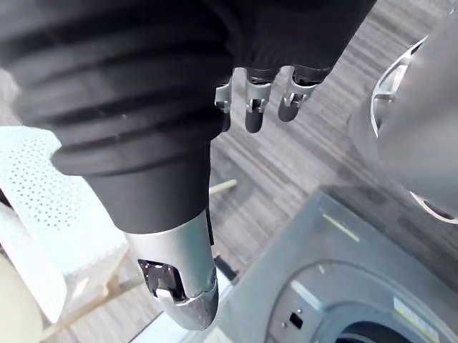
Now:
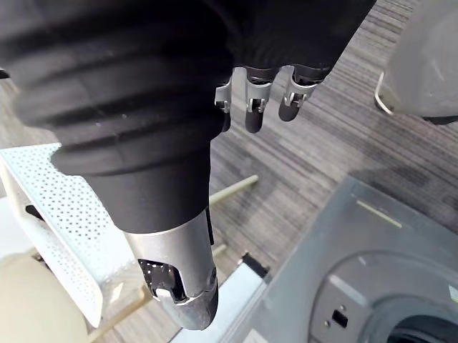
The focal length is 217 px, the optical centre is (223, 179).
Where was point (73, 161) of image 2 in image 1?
on the gripper
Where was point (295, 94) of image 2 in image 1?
on the gripper
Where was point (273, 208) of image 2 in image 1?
[248, 213]
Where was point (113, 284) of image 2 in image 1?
[78, 278]
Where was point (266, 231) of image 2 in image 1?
[238, 236]
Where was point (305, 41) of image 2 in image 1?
on the gripper
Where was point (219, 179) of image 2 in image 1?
hidden
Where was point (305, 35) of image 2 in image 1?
on the gripper
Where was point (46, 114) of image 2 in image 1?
on the gripper
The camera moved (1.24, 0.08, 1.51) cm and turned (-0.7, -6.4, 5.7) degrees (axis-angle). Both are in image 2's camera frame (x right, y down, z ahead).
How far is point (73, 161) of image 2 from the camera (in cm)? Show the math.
Same point in image 1: it moves with the camera, so can't triangulate
Depth ≈ 5.3 cm
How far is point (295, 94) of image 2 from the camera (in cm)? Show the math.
Same point in image 1: it moves with the camera, so can't triangulate
Depth ≈ 14.5 cm
